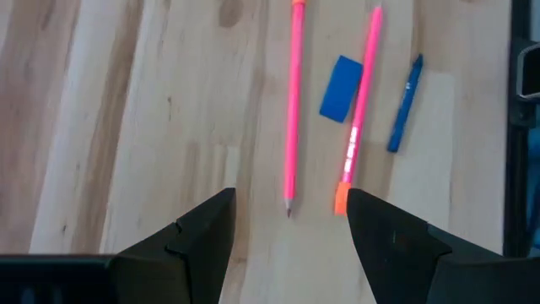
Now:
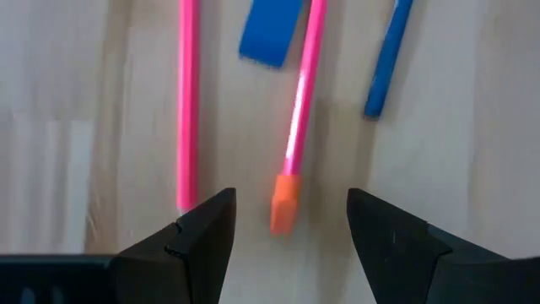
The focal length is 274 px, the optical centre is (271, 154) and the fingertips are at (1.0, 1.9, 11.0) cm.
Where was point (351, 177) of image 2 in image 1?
[378, 188]
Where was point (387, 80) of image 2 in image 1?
[401, 130]
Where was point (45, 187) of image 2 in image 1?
[213, 185]
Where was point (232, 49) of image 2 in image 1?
[316, 111]
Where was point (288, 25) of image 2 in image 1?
[348, 98]
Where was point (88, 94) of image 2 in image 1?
[237, 131]
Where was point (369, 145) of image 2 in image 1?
[390, 168]
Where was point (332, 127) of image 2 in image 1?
[369, 157]
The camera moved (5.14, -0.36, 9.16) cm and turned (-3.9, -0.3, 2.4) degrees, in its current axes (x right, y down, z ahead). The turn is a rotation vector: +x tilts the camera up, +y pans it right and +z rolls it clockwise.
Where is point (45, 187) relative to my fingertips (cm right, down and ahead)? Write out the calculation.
Same point in image 1: (213, 185)
Lens distortion: small
Corrected for the turn = (213, 185) rotated by (3.9, 0.3, -2.4) degrees = (216, 169)
Disparity in x = 216 − 45 = 171 px
Pixels from centre = 216 − 271 = -55 px
Depth = (focal length × move right − pixels from centre × move ahead) / disparity = (274 × 5.14 − (-55) × 9.16) / 171 = (1408.36 − (-503.8)) / 171 = 1912.16 / 171 = 11.2 cm
Right of the camera ≈ -9.4 cm
Down from the camera ≈ 1.3 cm
Offset = (right, down, depth) − fingertips = (-9.4, 1.3, 11.2) − (1.0, 1.9, 11.0) = (-10.4, -0.6, 0.2) cm
Between the fingers? no
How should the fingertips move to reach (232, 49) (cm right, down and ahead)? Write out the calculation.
Same point in image 1: (316, 111)
Lens distortion: small
Corrected for the turn = (316, 111) rotated by (3.9, 0.3, -2.4) degrees = (316, 90)
Disparity in x = 316 − 232 = 84 px
Pixels from centre = 316 − 271 = 45 px
Depth = (focal length × move right − pixels from centre × move ahead) / disparity = (274 × 5.14 − 45 × 9.16) / 84 = (1408.36 − 412.2) / 84 = 996.16 / 84 = 11.9 cm
Right of the camera = (x − centre x) × depth / focal length = (232 − 271) × 11.9 / 274 = -1.7 cm
Down from the camera = (y − centre y) × depth / focal length = (49 − 154) × 11.9 / 274 = -4.6 cm
Offset = (right, down, depth) − fingertips = (-1.7, -4.6, 11.9) − (1.0, 1.9, 11.0) = (-2.7, -6.5, 0.9) cm
Between the fingers? no
